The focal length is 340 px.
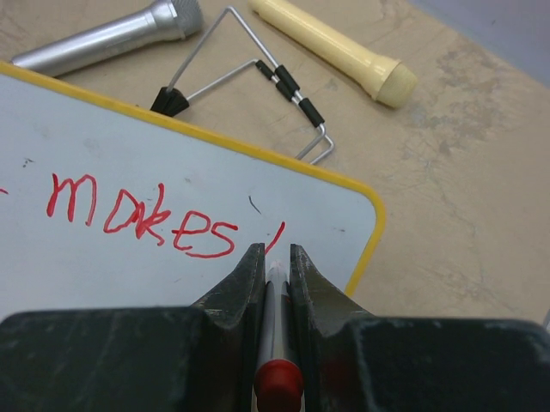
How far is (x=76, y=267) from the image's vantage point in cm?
21.6

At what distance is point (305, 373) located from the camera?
0.074m

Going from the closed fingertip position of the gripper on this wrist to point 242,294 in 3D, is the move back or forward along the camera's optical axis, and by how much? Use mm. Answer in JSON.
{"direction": "back", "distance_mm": 59}

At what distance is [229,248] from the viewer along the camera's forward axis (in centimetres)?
21.9

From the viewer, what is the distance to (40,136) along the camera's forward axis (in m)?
0.203

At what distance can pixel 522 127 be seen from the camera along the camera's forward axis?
40.8cm

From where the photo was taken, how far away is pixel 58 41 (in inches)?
14.57

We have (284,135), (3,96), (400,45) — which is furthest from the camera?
(400,45)

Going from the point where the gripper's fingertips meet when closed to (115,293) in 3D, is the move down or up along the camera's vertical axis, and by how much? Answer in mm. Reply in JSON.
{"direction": "down", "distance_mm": 36}

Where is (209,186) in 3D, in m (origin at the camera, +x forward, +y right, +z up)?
(0.209, -0.045, 0.015)

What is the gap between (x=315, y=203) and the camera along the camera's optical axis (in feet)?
0.693

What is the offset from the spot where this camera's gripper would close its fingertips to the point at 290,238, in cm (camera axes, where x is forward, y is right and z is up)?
(6.6, 0.7, 0.1)

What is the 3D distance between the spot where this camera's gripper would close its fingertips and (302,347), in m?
0.070

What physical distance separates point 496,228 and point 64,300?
411 millimetres

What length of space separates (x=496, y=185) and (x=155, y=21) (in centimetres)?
43.0

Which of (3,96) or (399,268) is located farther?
(399,268)

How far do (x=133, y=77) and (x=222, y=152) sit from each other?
0.873 ft

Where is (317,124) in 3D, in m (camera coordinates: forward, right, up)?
(0.282, 0.030, 0.073)

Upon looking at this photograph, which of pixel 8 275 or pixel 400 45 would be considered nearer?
pixel 8 275

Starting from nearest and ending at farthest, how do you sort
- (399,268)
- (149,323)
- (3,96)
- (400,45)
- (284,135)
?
(149,323) → (3,96) → (399,268) → (284,135) → (400,45)

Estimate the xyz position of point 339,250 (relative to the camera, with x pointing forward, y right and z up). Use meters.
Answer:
(0.215, 0.037, -0.025)

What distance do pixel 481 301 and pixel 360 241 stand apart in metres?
0.221

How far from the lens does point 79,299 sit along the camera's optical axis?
0.721 feet

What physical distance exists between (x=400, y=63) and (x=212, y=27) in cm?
23.1

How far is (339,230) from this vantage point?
0.213 metres

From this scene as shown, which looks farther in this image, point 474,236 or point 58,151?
point 474,236

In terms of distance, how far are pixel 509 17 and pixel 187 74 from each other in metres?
0.424
